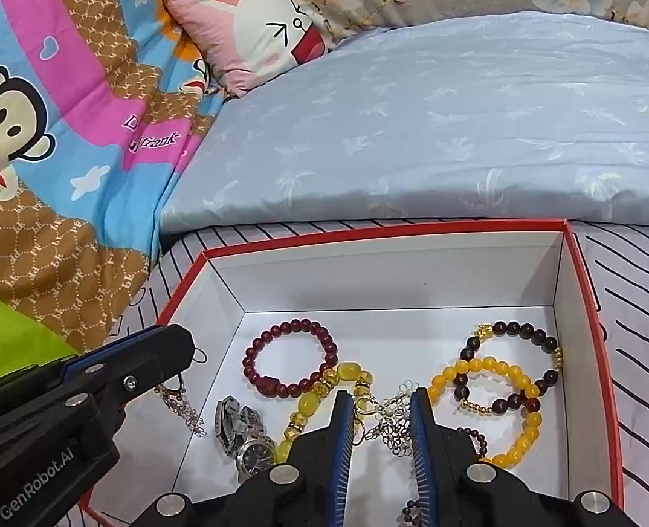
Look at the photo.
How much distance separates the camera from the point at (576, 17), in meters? approximately 0.623 meters
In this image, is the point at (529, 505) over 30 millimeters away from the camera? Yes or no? yes
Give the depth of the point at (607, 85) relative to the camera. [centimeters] approximately 35.5 centimeters
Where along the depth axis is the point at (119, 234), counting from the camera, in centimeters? approximately 42.2 centimeters
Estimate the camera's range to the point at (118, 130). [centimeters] approximately 50.3 centimeters
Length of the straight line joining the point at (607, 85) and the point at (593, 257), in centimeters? approximately 34.0 centimeters
